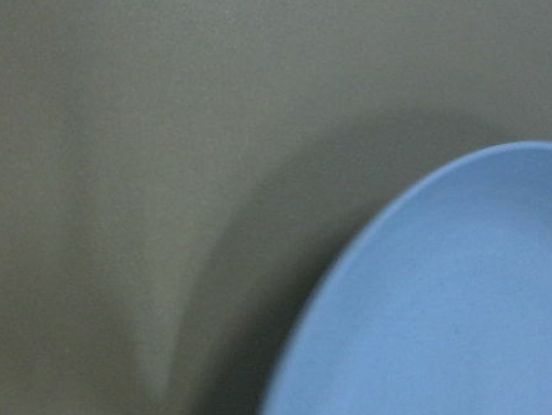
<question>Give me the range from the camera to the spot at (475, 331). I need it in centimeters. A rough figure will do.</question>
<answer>23cm</answer>
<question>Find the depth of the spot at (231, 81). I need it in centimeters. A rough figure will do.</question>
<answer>19cm</answer>
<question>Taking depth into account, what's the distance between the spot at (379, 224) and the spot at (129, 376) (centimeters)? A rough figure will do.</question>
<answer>9cm</answer>
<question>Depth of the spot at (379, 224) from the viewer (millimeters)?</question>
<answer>198mm</answer>
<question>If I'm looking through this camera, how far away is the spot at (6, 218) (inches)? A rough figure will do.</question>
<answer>6in</answer>
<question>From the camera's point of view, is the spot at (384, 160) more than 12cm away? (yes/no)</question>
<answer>yes</answer>
